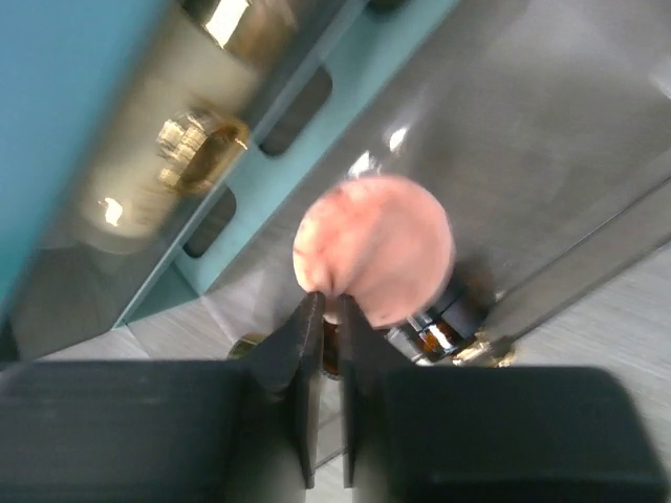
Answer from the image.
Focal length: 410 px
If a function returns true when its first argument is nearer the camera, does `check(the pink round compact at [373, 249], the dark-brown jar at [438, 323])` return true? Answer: yes
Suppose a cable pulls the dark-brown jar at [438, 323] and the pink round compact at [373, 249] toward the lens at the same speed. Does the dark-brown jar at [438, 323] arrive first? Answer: no
